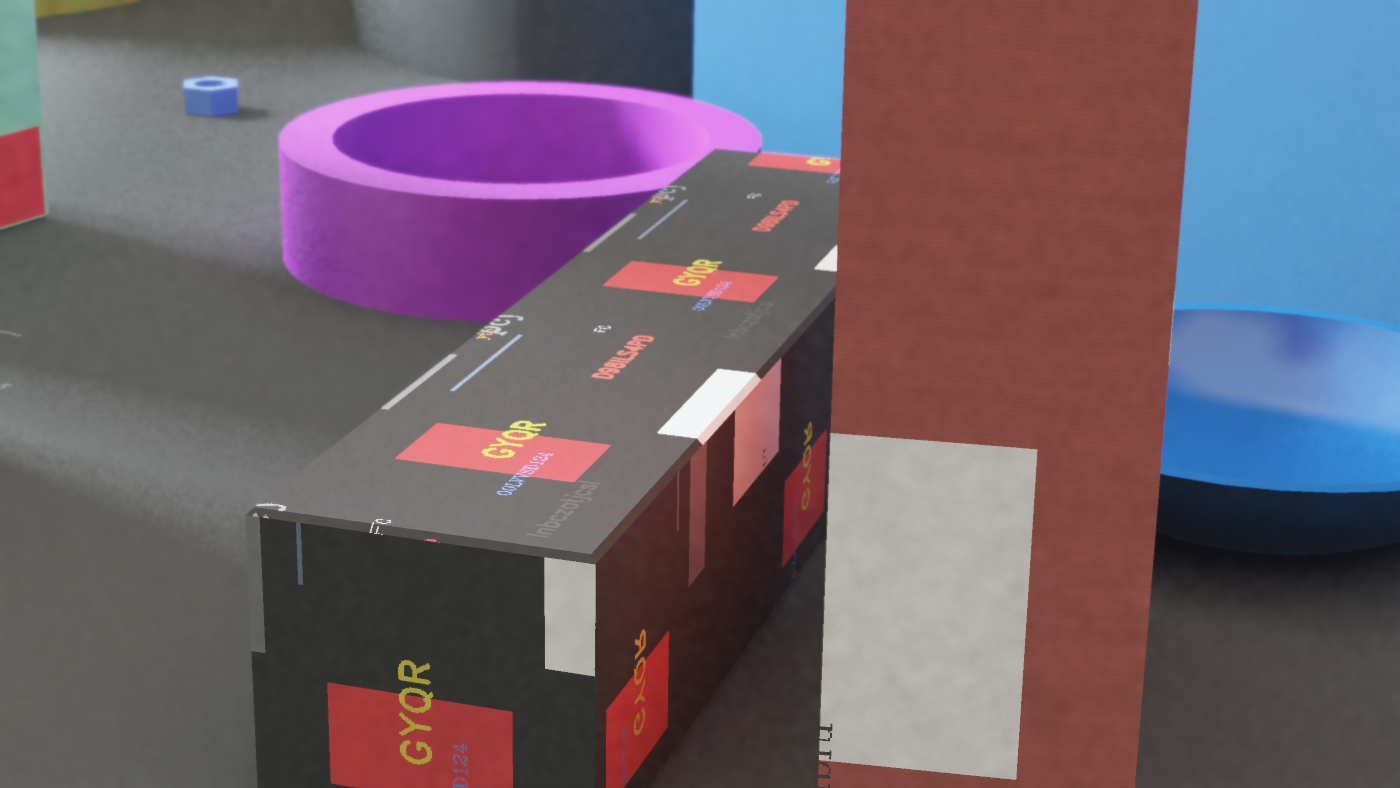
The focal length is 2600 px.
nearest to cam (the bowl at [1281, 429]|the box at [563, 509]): the box
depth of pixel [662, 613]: 31.2 cm
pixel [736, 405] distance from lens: 33.3 cm
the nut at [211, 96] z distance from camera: 63.4 cm
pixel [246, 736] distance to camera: 32.7 cm
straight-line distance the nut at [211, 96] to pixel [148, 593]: 28.8 cm
